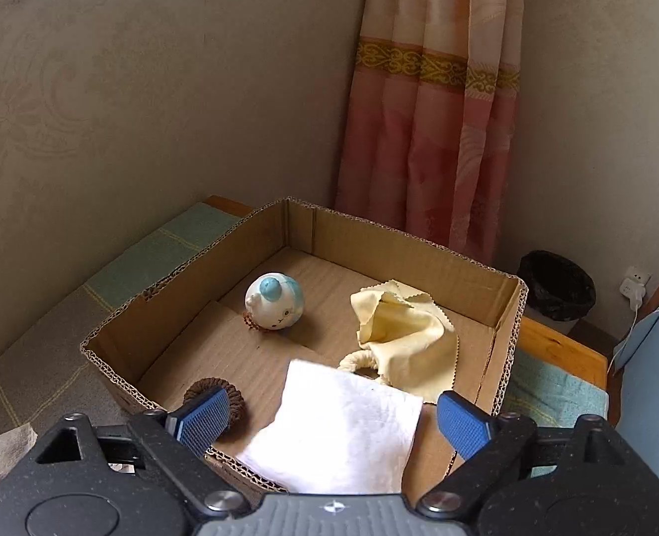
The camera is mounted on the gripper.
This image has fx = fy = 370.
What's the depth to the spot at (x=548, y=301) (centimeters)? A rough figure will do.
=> ~87 centimeters.
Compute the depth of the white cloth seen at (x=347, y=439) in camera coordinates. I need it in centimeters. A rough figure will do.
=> ~21 centimeters.
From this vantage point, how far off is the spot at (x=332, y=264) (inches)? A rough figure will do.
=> ~15 inches.
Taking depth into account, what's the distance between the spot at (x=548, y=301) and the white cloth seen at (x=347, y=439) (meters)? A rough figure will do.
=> ~0.88 meters.
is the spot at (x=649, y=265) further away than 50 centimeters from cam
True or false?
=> True.
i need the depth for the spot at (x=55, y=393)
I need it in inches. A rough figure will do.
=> ~10 inches.
